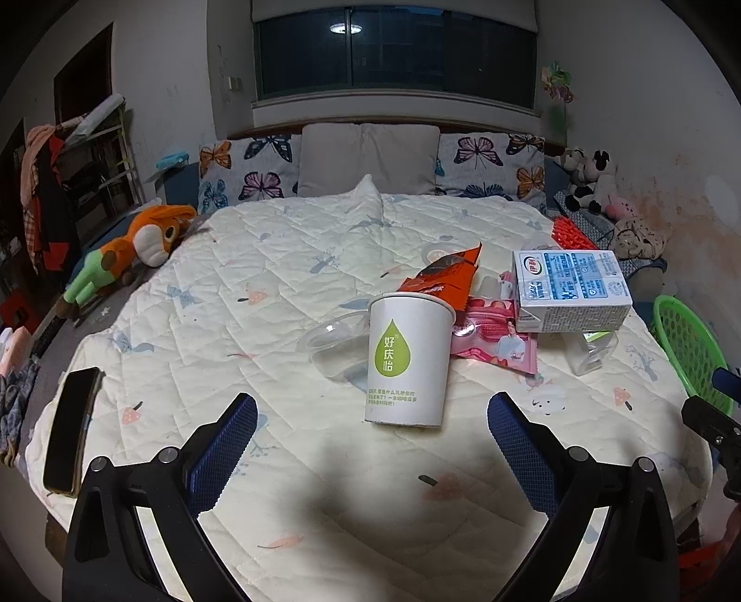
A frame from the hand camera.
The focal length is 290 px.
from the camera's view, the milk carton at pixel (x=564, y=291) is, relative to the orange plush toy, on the right.
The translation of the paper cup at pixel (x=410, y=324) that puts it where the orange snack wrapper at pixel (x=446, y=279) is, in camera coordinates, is 4 centimetres to the right, 4 centimetres up and 6 centimetres forward.
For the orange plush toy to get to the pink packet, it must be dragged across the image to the right.
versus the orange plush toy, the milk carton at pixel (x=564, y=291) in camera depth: closer
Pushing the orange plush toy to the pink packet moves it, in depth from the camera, closer
